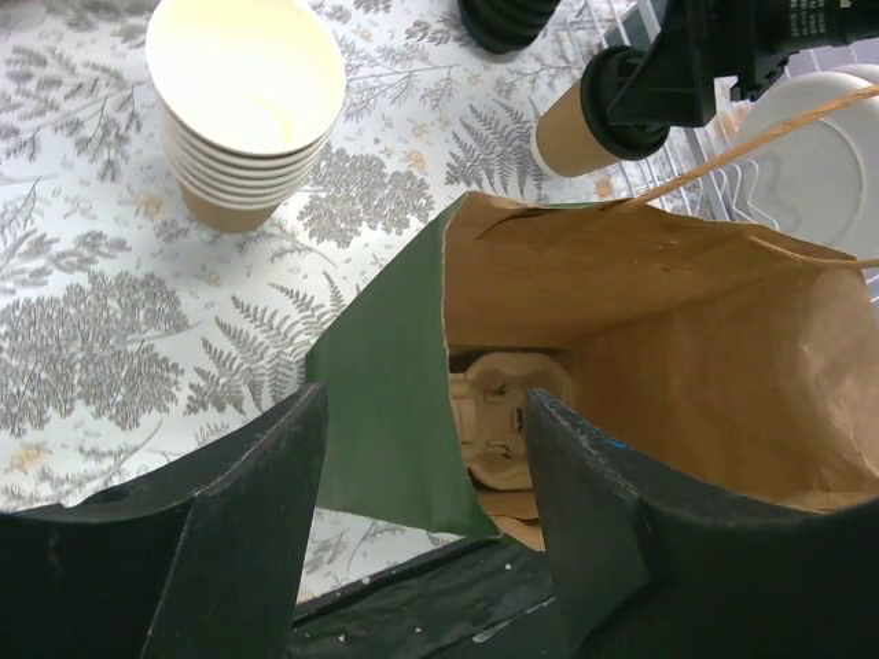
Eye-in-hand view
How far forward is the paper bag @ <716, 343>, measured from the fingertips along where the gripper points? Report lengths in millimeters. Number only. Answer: 108
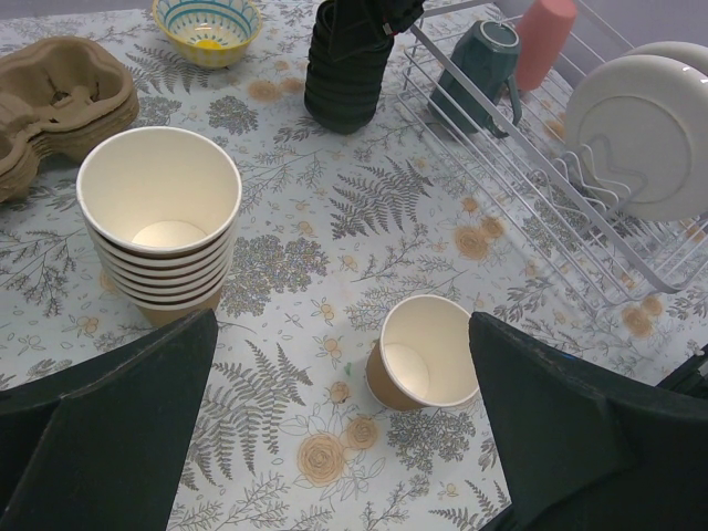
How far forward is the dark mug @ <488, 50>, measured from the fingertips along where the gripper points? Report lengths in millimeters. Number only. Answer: 405
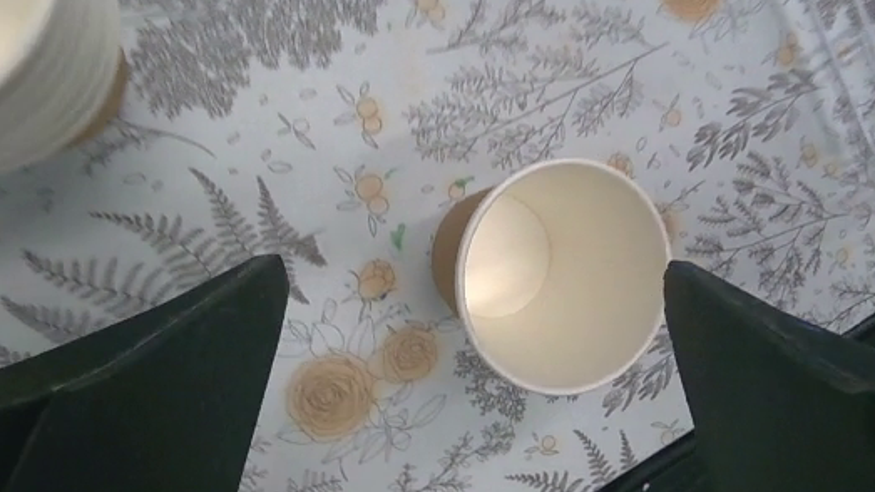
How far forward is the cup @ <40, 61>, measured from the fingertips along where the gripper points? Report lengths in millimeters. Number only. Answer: 23
